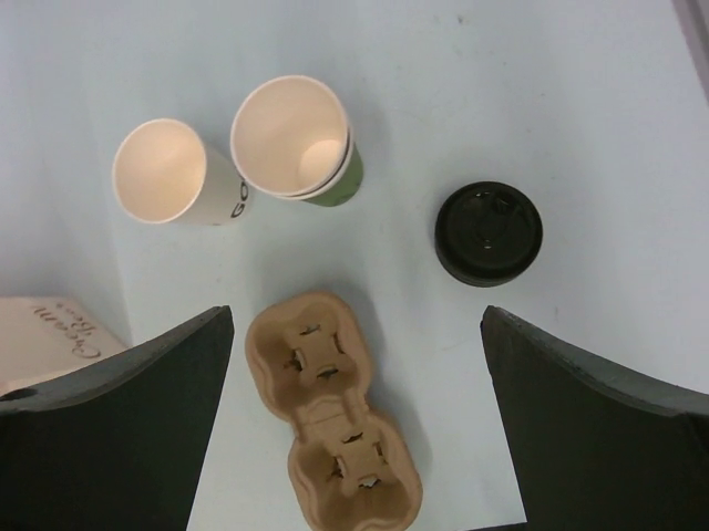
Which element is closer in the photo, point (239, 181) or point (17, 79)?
point (239, 181)

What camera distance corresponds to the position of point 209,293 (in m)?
0.456

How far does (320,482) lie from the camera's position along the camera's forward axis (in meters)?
0.379

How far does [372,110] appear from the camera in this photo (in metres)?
0.426

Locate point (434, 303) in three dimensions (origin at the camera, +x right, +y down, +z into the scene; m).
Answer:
(0.070, 0.033, 0.405)

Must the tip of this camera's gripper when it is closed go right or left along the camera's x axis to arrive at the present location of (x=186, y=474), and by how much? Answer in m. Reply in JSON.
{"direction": "left", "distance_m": 0.044}

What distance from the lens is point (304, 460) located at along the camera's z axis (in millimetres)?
376

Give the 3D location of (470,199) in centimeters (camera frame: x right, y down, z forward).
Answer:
(9.2, -5.7, 36.0)

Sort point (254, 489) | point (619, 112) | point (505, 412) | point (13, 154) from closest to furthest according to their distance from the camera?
point (505, 412) < point (619, 112) < point (254, 489) < point (13, 154)

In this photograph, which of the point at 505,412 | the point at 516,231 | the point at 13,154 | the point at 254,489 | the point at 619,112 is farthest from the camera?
the point at 13,154

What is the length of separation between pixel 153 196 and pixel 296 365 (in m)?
0.205

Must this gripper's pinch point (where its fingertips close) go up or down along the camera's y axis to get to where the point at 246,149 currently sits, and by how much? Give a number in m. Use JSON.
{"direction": "up", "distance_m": 0.107}

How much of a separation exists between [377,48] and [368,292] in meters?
0.243

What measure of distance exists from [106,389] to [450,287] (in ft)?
1.145

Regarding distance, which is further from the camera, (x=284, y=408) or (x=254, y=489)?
(x=254, y=489)

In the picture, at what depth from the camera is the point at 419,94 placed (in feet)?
1.369

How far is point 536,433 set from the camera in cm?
10.5

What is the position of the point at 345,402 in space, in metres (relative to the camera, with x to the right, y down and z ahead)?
(-0.012, 0.114, 0.370)

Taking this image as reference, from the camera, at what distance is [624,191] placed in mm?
374

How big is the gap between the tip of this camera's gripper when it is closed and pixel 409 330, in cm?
26.7

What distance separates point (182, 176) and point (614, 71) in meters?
0.414

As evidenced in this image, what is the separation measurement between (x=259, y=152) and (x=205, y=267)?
17.2 centimetres

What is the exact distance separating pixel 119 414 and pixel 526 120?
406mm

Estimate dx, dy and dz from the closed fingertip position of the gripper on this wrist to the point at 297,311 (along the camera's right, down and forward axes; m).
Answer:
(-0.053, 0.021, 0.231)

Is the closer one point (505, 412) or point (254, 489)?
point (505, 412)

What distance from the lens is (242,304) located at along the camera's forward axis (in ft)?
1.469

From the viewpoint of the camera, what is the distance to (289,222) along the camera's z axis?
440 millimetres
